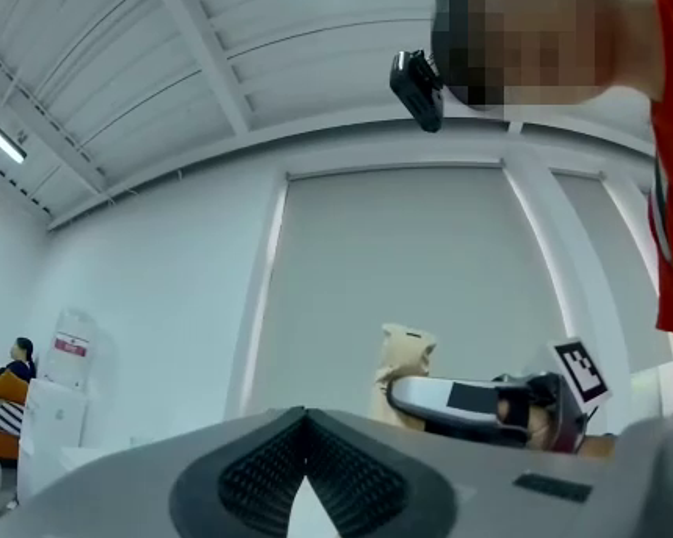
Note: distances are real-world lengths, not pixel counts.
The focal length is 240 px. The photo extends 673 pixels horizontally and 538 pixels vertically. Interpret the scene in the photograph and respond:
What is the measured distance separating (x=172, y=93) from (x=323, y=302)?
76.89 inches

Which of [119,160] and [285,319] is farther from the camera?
[119,160]

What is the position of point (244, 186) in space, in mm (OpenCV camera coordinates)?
(-620, -584, 1533)

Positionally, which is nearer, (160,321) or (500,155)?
(160,321)

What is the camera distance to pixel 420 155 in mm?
1586

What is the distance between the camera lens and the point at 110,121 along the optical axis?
4.566 feet

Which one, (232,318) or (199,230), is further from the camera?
(199,230)

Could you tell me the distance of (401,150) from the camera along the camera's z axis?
1.569m

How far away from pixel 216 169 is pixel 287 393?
179.9 centimetres

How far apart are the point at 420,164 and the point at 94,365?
8.482 ft

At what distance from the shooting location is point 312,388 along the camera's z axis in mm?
961

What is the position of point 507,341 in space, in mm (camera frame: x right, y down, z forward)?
(808, 317, 970)

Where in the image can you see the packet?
(406, 352)

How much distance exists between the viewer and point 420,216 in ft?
4.578

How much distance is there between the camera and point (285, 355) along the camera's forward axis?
1.055 metres

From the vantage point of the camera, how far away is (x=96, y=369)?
3.091 ft

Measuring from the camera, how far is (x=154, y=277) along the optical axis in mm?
1243

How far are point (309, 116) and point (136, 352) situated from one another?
6.205ft
